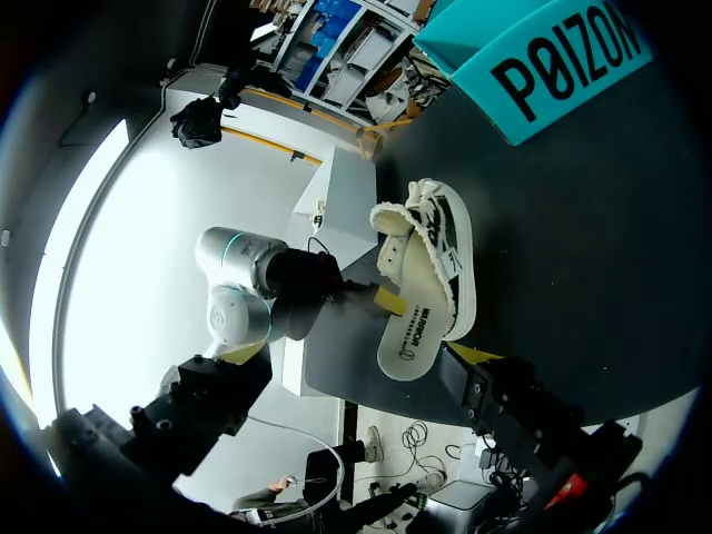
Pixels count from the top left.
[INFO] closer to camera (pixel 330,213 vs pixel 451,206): Pixel 451,206
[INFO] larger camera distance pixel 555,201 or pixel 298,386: Pixel 298,386
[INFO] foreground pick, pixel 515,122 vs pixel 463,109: Pixel 515,122
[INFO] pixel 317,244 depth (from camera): 552 mm
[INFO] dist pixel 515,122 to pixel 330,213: 400 mm
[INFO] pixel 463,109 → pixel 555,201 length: 301 mm
